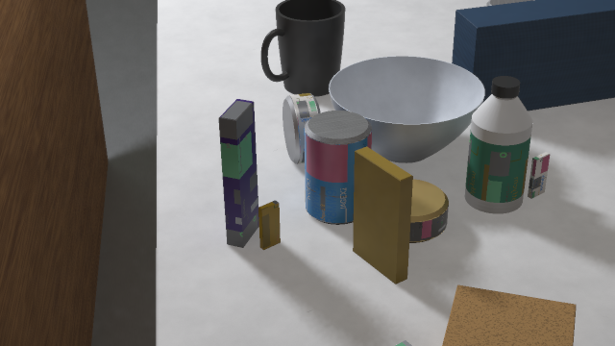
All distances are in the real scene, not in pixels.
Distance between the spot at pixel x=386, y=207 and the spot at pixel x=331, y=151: 10.7 centimeters
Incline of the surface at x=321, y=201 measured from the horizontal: 90°
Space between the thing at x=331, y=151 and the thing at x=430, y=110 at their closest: 3.0 centimeters
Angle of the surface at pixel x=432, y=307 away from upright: 90°
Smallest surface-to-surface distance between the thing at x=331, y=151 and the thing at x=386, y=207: 4.3 centimeters
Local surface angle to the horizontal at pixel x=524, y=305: 0°
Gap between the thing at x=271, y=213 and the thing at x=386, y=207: 8.0 centimeters
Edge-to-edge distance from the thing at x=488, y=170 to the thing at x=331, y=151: 11.3 centimeters
